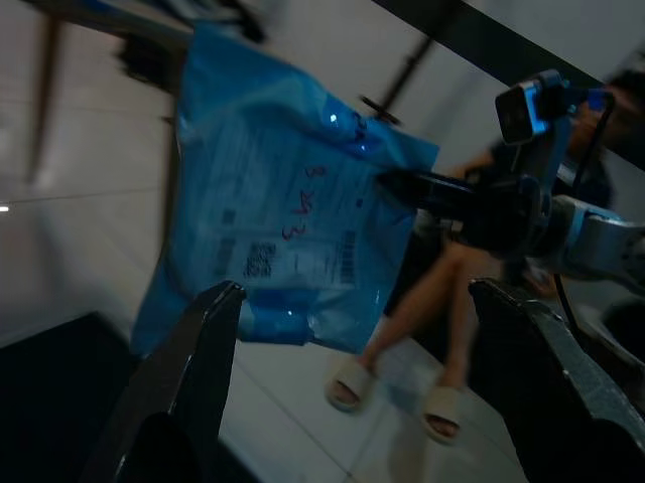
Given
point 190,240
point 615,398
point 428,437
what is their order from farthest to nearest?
point 428,437 → point 190,240 → point 615,398

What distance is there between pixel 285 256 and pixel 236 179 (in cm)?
6.2

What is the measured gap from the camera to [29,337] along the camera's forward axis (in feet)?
2.75

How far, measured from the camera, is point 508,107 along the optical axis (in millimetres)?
310

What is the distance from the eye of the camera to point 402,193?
11.63 inches

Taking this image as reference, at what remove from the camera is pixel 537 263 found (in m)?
0.34

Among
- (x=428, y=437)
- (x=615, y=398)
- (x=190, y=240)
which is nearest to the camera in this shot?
(x=615, y=398)

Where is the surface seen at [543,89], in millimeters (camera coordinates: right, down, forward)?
(150, -105, 288)

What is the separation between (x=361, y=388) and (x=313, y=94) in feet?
3.53

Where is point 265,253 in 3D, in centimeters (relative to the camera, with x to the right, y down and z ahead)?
(-4.2, 0.9, 27.5)

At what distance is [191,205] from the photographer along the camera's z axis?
0.25 m

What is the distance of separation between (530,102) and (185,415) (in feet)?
1.01

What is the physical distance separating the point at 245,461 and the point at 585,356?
969 mm

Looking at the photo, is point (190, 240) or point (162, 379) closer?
point (162, 379)

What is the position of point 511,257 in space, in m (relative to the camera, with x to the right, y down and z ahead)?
(0.137, 0.014, 0.310)

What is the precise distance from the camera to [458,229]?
32.8 cm

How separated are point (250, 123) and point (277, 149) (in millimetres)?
23

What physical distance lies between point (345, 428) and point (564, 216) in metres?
0.97

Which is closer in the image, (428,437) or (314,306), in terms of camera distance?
(314,306)

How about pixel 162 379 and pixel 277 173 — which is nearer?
pixel 162 379

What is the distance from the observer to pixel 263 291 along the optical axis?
280 mm

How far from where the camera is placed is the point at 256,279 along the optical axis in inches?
10.87

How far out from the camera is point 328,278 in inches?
11.80
